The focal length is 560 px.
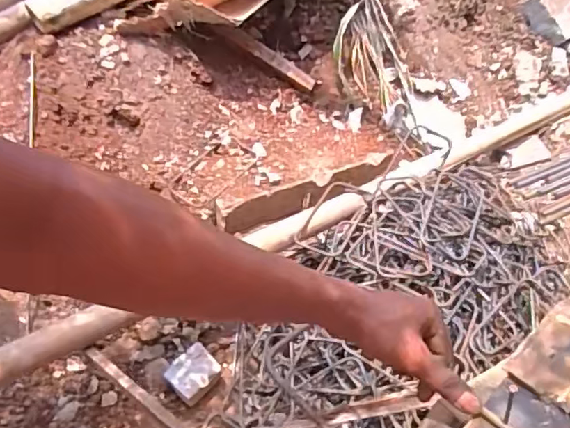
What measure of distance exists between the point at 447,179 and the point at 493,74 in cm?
87.9

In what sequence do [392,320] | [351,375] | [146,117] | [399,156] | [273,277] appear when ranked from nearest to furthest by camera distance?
[273,277]
[392,320]
[351,375]
[146,117]
[399,156]

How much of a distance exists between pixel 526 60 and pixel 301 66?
971 mm

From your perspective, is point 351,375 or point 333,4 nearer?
point 351,375

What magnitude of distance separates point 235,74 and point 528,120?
109.4 cm

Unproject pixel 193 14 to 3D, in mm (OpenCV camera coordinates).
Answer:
(-248, -541, 1530)

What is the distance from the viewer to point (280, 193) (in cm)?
152.3

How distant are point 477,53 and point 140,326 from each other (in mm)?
1627

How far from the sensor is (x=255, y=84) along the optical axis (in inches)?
68.23

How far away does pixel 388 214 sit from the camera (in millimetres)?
1385

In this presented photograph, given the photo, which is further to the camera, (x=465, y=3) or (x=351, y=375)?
(x=465, y=3)

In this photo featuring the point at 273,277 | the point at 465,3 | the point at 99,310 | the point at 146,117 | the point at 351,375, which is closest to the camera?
the point at 273,277

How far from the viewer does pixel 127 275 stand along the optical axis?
14.12 inches

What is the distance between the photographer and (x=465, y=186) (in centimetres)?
151.1

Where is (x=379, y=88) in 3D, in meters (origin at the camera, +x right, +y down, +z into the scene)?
(0.325, -0.430, 1.911)

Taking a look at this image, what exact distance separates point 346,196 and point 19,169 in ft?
3.792

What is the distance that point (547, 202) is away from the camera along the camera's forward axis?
164.6cm

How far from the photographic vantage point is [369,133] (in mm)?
1800

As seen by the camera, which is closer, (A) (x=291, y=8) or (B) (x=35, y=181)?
(B) (x=35, y=181)

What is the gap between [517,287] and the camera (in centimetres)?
130.3

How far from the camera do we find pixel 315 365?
1.300m

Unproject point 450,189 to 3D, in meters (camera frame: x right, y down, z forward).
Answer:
(0.446, -0.066, 1.488)

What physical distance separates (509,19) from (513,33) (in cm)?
5.8
